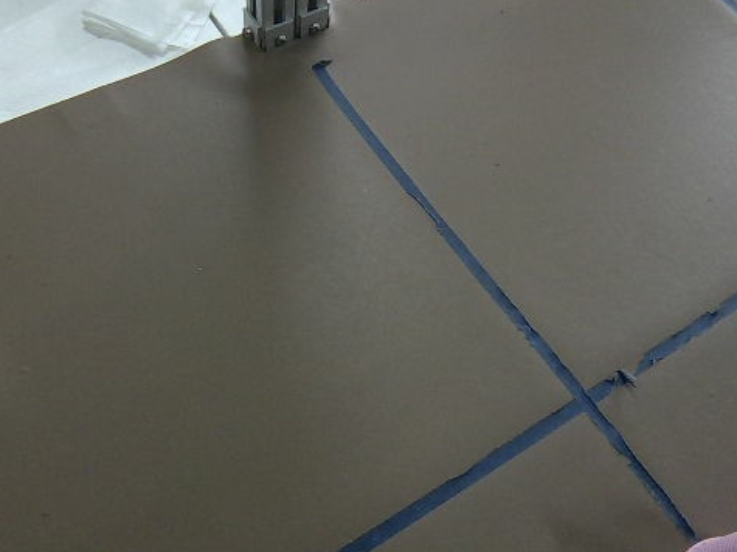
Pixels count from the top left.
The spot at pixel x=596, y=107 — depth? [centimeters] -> Looks like 61.7 cm.
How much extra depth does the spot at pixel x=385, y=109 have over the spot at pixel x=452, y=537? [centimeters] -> Around 16.7 cm deeper.
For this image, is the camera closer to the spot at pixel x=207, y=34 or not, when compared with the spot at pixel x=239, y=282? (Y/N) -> N
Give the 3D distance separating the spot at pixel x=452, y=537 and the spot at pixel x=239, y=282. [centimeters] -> Roughly 21.7 cm.
